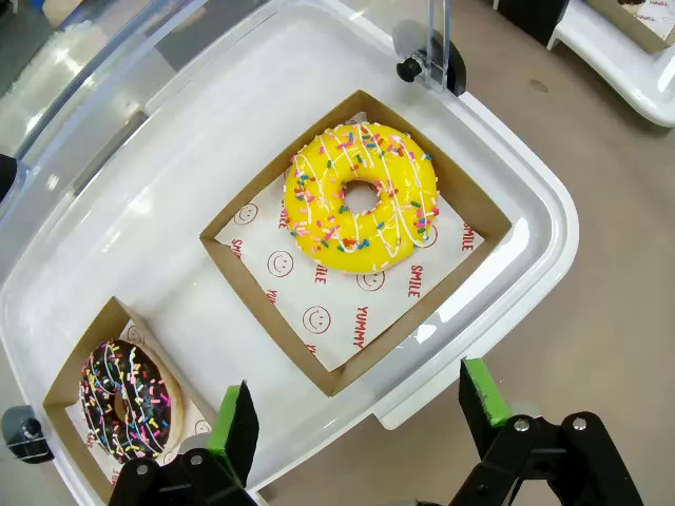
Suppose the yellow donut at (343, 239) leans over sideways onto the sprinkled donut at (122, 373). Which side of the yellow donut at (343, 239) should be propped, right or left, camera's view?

Left

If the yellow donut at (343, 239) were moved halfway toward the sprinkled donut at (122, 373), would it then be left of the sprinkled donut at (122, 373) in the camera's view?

No

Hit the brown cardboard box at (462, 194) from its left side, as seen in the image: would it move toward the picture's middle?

No

